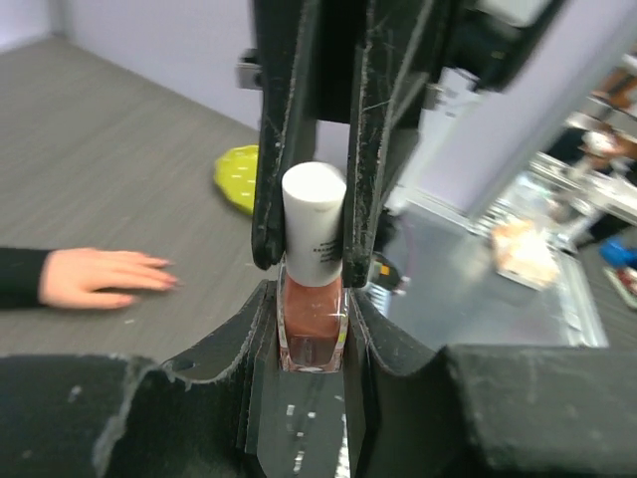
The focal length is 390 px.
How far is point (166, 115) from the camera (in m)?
0.770
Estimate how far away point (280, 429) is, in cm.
44.4
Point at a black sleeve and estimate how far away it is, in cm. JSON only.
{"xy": [21, 264], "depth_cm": 41.9}
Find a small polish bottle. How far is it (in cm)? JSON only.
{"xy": [313, 298], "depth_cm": 10.7}
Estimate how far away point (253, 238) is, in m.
0.093
